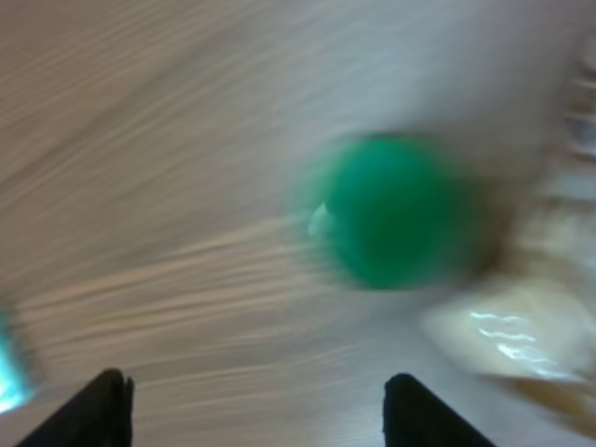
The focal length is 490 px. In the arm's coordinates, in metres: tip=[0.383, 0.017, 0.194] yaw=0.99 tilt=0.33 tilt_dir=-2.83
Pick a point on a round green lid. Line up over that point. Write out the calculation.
Round green lid: pixel (390, 214)
Spot straight below the gripper: (345, 239)
Offset right in the image ≈ 0.018 m
Offset up in the image ≈ 0.012 m
Image right, in the arm's axes = (cos(yaw), sin(yaw)) = (cos(0.99), sin(0.99)) = (0.549, 0.836)
Image up, in the arm's axes = (-sin(yaw), cos(yaw)) = (-0.836, 0.549)
Move = offset right × image right + offset up × image up = 0.018 × (0.549, 0.836) + 0.012 × (-0.836, 0.549) = (0.000, 0.022) m
Target = tip + move = (0.383, 0.017) + (0.000, 0.022) = (0.383, 0.039) m
Distance to move = √(0.000² + 0.022²) = 0.022 m
Lined up to begin with (within 0.02 m)? 0.022 ≥ 0.02, so no
